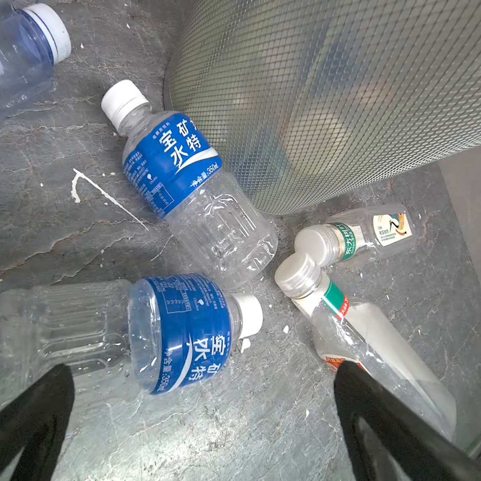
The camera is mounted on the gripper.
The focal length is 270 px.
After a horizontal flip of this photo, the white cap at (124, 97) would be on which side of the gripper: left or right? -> right
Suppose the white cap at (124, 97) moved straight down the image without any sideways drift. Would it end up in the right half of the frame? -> no
